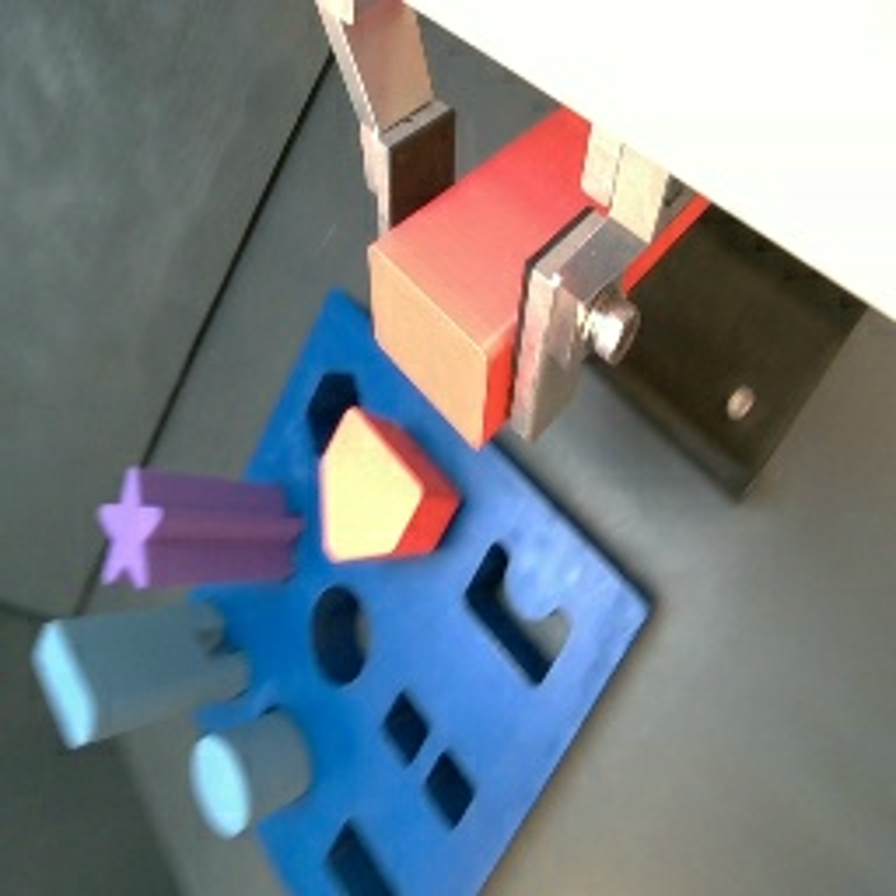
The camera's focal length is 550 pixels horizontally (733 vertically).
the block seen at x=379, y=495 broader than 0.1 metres nope
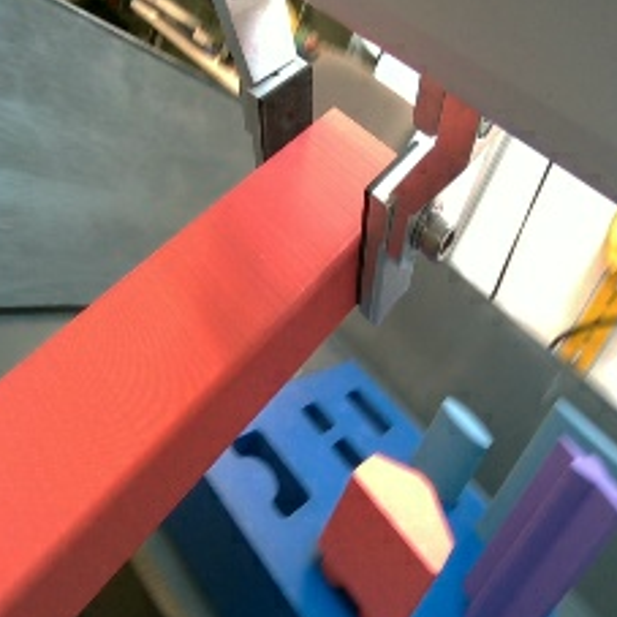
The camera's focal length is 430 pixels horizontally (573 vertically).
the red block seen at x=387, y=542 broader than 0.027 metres yep
